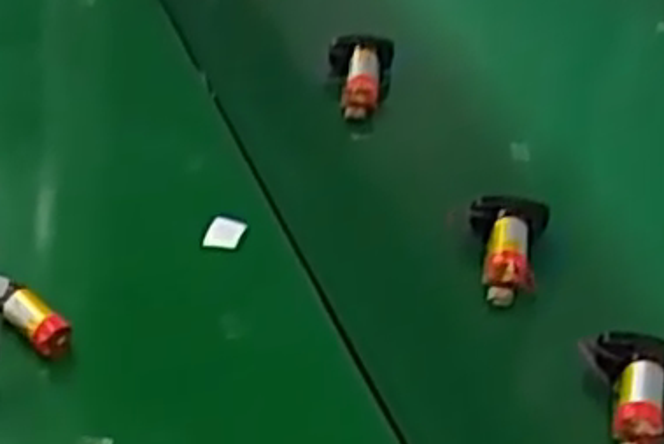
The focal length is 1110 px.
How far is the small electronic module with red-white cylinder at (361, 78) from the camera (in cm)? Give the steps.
Edges: (361, 34), (361, 122)
Actual size ≈ 4.5 cm
Size in the image = 122 - 34 = 88 px
Depth = focal length × actual size / size in the image = 1110 × 4.5 / 88 = 56.8 cm
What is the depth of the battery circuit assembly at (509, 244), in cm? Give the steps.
Edges: (507, 195), (507, 307)
Actual size ≈ 4.9 cm
Size in the image = 307 - 195 = 112 px
Depth = focal length × actual size / size in the image = 1110 × 4.9 / 112 = 48.6 cm
